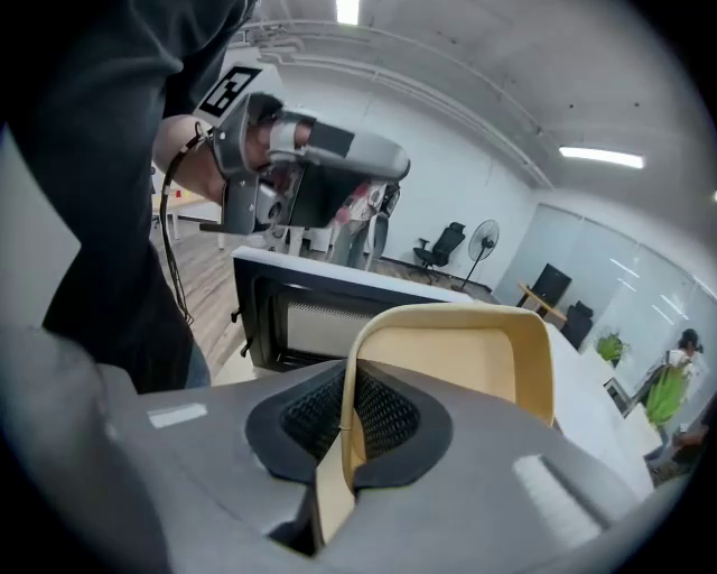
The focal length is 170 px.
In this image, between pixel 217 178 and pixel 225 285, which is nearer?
pixel 217 178

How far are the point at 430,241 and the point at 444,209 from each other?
687 mm

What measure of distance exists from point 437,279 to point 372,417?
3.585 meters

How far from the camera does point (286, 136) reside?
103 mm

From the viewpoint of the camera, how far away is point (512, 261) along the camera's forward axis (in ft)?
10.357

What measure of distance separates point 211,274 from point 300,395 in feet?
7.884

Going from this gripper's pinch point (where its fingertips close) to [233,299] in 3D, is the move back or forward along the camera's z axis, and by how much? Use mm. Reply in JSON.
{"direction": "forward", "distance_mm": 1406}

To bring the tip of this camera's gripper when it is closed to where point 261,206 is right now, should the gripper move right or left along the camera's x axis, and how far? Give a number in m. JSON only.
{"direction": "left", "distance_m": 0.079}

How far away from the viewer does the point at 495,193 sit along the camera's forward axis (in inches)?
103.64

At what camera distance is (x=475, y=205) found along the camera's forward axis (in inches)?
110.08

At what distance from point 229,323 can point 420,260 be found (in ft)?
11.021

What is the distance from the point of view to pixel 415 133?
7.443 ft

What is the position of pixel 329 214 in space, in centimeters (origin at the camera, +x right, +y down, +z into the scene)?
(-2.9, -7.0, 16.6)

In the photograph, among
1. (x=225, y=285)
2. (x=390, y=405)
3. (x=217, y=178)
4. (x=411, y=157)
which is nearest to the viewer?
(x=390, y=405)

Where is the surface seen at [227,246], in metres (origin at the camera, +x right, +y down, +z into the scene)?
(-2.048, -0.570, 2.244)

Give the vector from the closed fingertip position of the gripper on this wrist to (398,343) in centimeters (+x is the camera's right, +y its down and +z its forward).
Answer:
(3.8, -0.5, 1.9)

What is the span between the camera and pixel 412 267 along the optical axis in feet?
11.325

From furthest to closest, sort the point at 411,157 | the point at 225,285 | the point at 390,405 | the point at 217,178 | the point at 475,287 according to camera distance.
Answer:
the point at 475,287 → the point at 411,157 → the point at 225,285 → the point at 217,178 → the point at 390,405

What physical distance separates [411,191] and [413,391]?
130.66 inches

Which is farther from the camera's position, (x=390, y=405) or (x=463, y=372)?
(x=463, y=372)

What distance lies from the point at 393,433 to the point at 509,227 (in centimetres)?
457.8

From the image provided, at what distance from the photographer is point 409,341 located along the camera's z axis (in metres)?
0.126

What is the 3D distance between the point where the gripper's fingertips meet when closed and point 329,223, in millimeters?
135

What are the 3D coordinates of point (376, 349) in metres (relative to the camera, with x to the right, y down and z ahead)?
(0.014, 0.051, 0.123)

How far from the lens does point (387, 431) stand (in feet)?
0.229

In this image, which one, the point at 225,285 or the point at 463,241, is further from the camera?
the point at 463,241

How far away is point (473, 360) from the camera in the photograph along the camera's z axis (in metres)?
0.123
